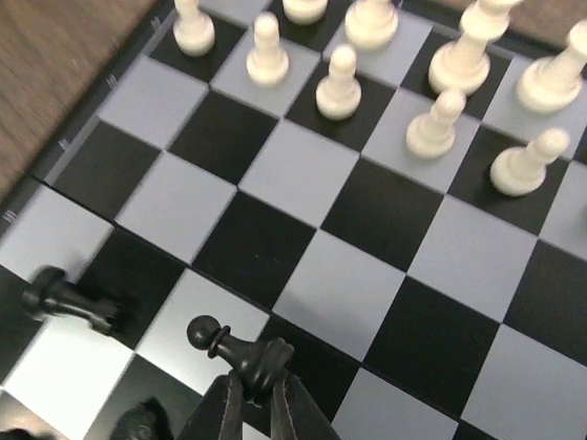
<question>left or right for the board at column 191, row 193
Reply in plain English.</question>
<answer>In the photo, the board at column 191, row 193 is found to the left of the gripper.</answer>
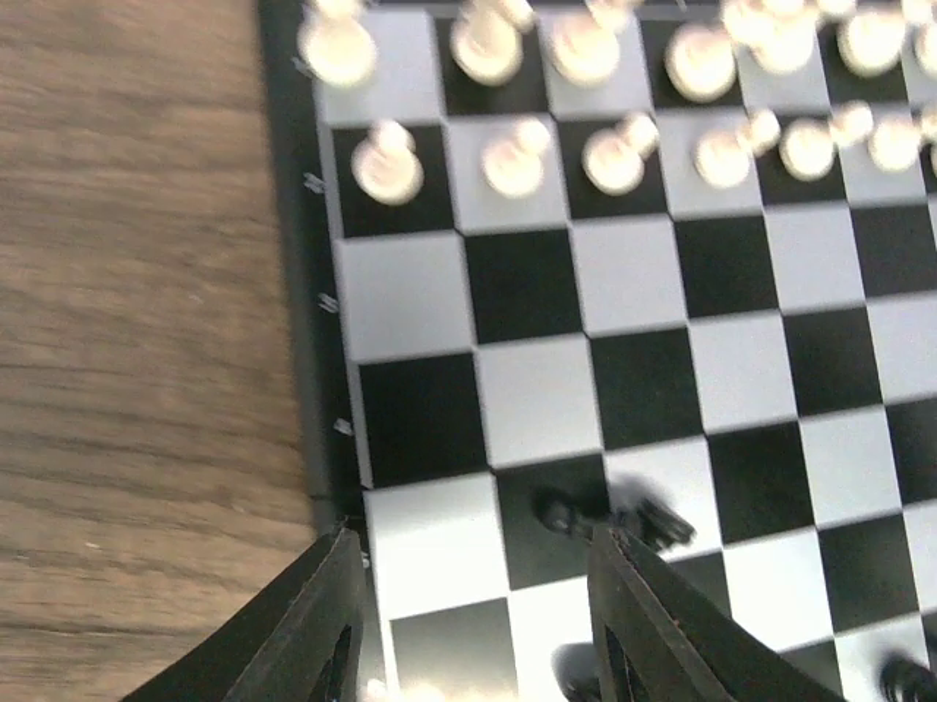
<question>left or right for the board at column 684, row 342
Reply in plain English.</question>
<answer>In the photo, the board at column 684, row 342 is found to the right of the gripper.</answer>
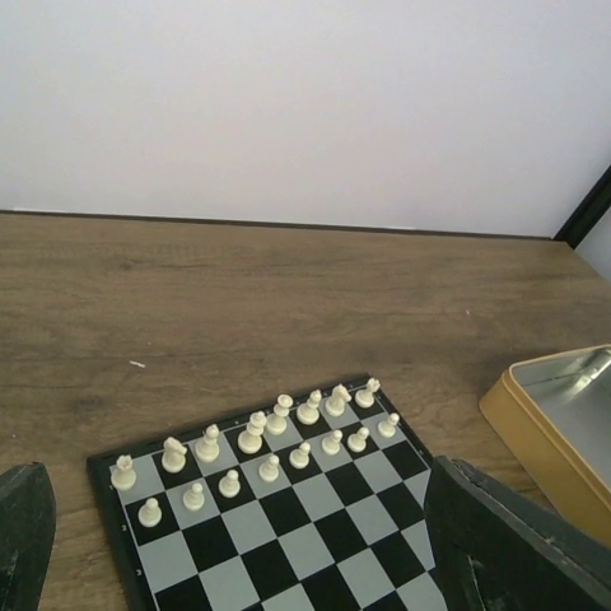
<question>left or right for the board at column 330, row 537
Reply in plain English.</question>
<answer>In the photo, the board at column 330, row 537 is found to the right of the gripper.</answer>
